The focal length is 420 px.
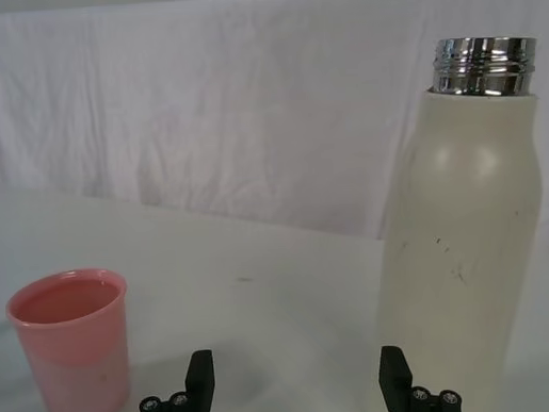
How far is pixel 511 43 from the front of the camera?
6.41 inches

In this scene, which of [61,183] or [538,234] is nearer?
[538,234]

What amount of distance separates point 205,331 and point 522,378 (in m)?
0.249

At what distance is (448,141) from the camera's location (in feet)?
0.564

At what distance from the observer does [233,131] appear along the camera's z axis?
25.57 inches

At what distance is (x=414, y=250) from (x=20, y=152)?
87.9cm

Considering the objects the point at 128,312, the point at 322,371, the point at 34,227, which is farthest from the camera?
the point at 34,227

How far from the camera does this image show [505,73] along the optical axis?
0.164 m

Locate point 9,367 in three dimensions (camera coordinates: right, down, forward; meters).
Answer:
(-0.204, 0.125, 0.317)

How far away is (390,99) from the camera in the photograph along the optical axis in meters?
0.544

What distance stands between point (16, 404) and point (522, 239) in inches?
12.77

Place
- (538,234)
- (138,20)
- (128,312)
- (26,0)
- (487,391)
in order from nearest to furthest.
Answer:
1. (487,391)
2. (128,312)
3. (538,234)
4. (138,20)
5. (26,0)

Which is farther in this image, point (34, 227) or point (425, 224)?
point (34, 227)

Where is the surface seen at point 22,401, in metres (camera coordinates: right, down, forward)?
(-0.174, 0.136, 0.283)

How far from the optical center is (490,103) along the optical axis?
0.536ft

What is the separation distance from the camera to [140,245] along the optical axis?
1.751 feet

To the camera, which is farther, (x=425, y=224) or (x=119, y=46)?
(x=119, y=46)

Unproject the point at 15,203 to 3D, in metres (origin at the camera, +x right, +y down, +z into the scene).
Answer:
(-0.438, -0.003, 0.713)

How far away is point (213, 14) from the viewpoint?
0.611 metres

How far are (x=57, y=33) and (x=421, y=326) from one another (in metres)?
0.775

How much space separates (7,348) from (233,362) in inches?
7.45

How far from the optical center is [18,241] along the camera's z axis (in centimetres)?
55.5
